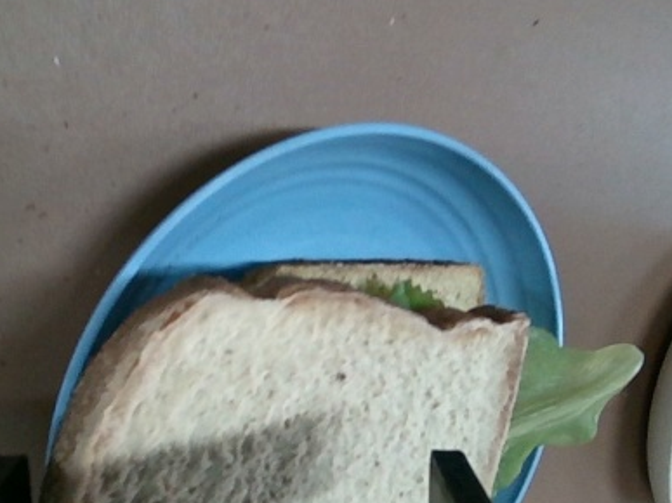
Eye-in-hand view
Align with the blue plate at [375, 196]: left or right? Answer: right
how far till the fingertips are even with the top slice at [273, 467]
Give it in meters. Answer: about 0.010 m
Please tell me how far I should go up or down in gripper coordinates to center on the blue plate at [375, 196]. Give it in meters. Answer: 0.062 m up
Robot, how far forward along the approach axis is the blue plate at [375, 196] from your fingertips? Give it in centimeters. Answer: about 7.4 cm
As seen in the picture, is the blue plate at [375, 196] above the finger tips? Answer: yes
